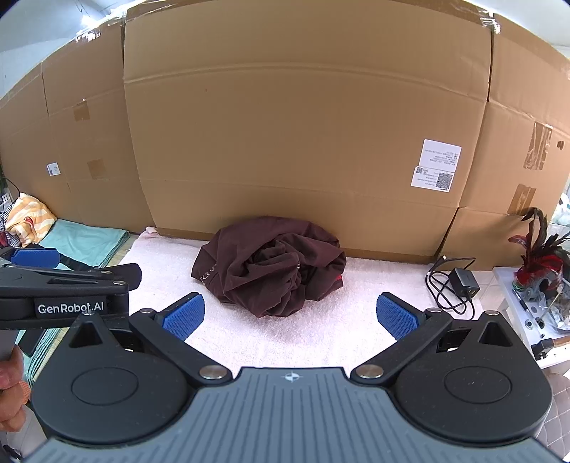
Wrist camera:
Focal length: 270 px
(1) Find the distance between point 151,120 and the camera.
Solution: approximately 42.2 centimeters
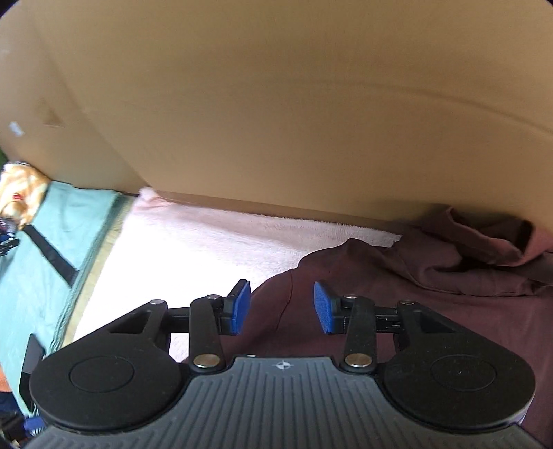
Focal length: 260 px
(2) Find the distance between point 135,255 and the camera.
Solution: approximately 28.8 centimeters
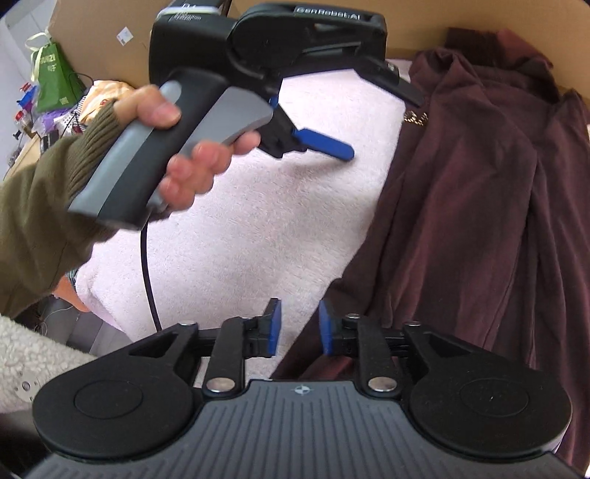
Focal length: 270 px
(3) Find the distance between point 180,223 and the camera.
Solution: approximately 31.0 centimeters
